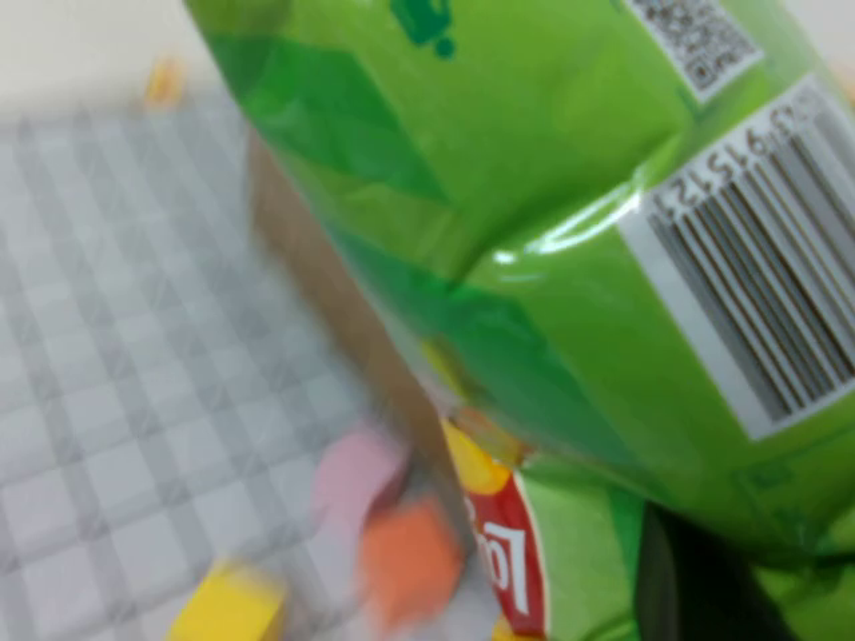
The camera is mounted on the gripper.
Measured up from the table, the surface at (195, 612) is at 3.5cm.
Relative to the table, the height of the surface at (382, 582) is 3.4cm.
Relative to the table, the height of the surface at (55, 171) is 0.0cm.
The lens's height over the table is 36.5cm.
